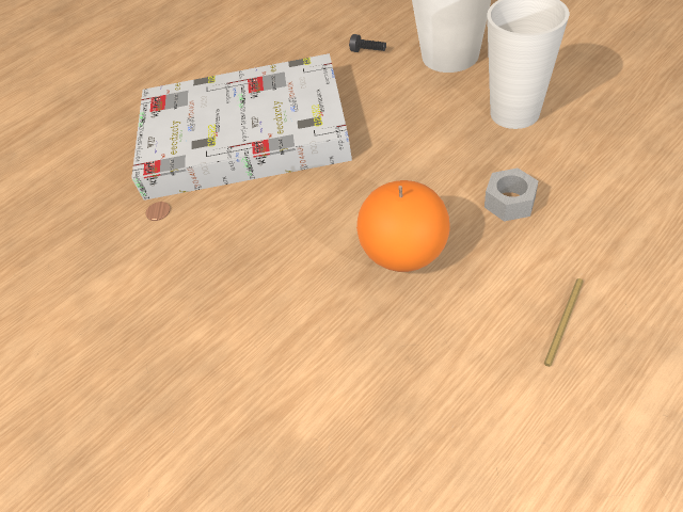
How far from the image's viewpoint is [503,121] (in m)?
0.562

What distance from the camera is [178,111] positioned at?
599 millimetres

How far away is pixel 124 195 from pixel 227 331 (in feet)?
0.665

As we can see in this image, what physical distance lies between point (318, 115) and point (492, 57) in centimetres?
16.6

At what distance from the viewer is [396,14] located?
2.347ft

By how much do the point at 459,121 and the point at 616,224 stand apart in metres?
0.182

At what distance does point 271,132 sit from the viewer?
0.560 metres

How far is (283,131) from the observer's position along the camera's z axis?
1.834ft

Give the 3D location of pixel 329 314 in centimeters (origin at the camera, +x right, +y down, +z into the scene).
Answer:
(-1.0, 4.5, 46.0)

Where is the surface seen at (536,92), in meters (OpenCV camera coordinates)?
(0.174, -0.146, 0.529)

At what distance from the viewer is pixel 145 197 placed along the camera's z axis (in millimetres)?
565

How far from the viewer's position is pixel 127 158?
2.000ft

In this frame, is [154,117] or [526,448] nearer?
[526,448]

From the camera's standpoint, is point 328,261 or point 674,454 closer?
point 674,454

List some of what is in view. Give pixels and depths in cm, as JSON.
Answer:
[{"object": "bolt", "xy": [364, 44], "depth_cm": 66.3}, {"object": "coin", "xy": [158, 211], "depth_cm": 55.2}, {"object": "book", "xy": [239, 127], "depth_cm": 57.1}, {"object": "nut", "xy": [513, 186], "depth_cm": 50.8}]

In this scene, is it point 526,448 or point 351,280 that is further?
point 351,280

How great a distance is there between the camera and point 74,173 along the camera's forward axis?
60.5 cm

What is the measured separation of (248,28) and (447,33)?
274mm
